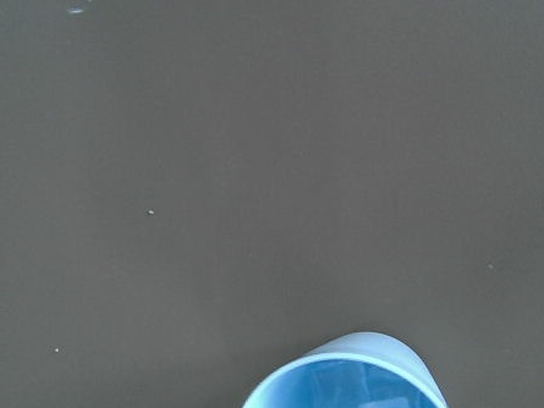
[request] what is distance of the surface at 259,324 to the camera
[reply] 27.5 cm.
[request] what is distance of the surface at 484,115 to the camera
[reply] 24.7 cm.
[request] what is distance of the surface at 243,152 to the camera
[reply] 27.9 cm.
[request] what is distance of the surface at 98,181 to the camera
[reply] 30.2 cm.
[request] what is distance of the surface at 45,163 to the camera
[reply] 31.2 cm.
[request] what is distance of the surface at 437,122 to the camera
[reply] 25.3 cm.
